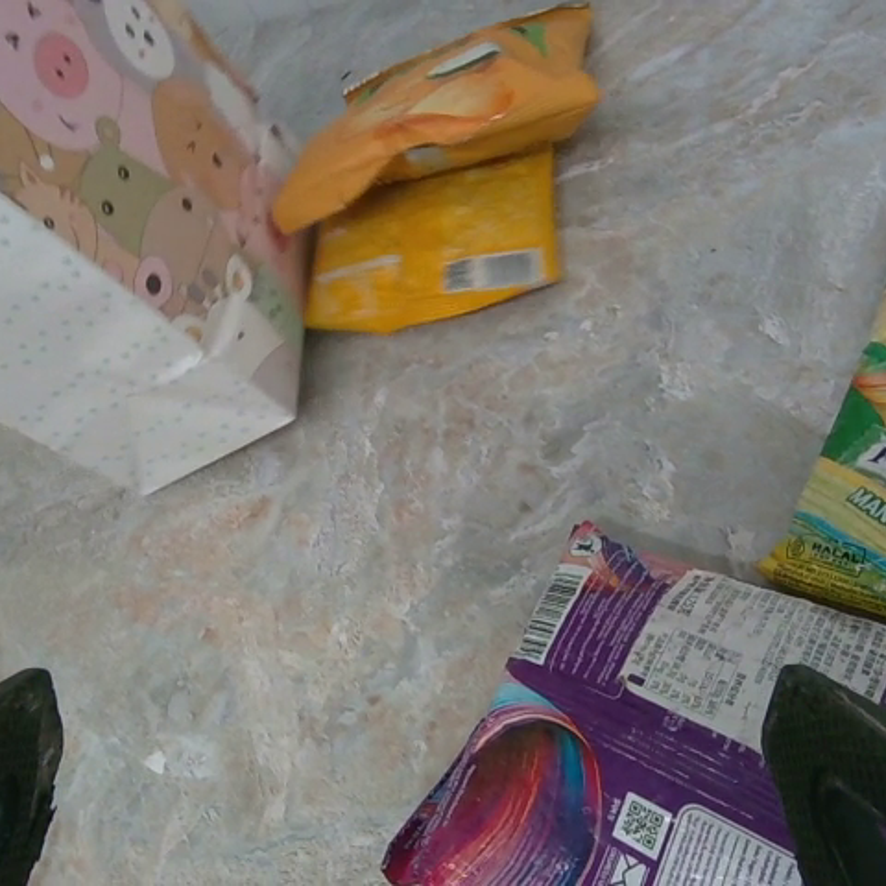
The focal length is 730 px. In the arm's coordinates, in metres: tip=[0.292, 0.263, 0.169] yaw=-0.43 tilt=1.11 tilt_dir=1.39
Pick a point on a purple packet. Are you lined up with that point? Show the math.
Purple packet: at (610, 770)
Where the gripper would land if it went straight down: (624, 814)
Offset right in the picture ≈ -0.002 m
Offset up in the picture ≈ 0.011 m
Picture right, in the arm's axes = (cos(yaw), sin(yaw)) = (cos(-0.43), sin(-0.43)) = (0.909, -0.417)
Picture up, in the arm's axes = (-sin(yaw), cos(yaw)) = (0.417, 0.909)
Move = offset right × picture right + offset up × picture up = -0.002 × (0.909, -0.417) + 0.011 × (0.417, 0.909) = (0.003, 0.011) m
New position = tip + move = (0.292, 0.263) + (0.003, 0.011) = (0.295, 0.274) m
Length of the move = √(0.003² + 0.011²) = 0.011 m
Lined up (within 0.02 m)? 0.011 < 0.02, so yes
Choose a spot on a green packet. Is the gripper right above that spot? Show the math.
Green packet: at (885, 530)
Where the gripper would land if it went straight down: (624, 814)
Offset right in the picture ≈ 0.081 m
Offset up in the picture ≈ 0.067 m
Picture right, in the arm's axes = (cos(yaw), sin(yaw)) = (cos(-0.43), sin(-0.43)) = (0.909, -0.417)
Picture up, in the arm's axes = (-sin(yaw), cos(yaw)) = (0.417, 0.909)
Move = offset right × picture right + offset up × picture up = 0.081 × (0.909, -0.417) + 0.067 × (0.417, 0.909) = (0.102, 0.027) m
New position = tip + move = (0.292, 0.263) + (0.102, 0.027) = (0.394, 0.290) m
Length of the move = √(0.102² + 0.027²) = 0.106 m
Lined up (within 0.02 m)? 0.106 ≥ 0.02, so no
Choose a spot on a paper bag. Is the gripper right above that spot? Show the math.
Paper bag: at (41, 185)
Where the gripper would land if it went straight down: (624, 814)
Offset right in the picture ≈ -0.139 m
Offset up in the picture ≈ 0.189 m
Picture right, in the arm's axes = (cos(yaw), sin(yaw)) = (cos(-0.43), sin(-0.43)) = (0.909, -0.417)
Picture up, in the arm's axes = (-sin(yaw), cos(yaw)) = (0.417, 0.909)
Move = offset right × picture right + offset up × picture up = -0.139 × (0.909, -0.417) + 0.189 × (0.417, 0.909) = (-0.048, 0.230) m
New position = tip + move = (0.292, 0.263) + (-0.048, 0.230) = (0.244, 0.493) m
Length of the move = √((-0.048)² + 0.230²) = 0.235 m
Lined up (within 0.02 m)? 0.235 ≥ 0.02, so no
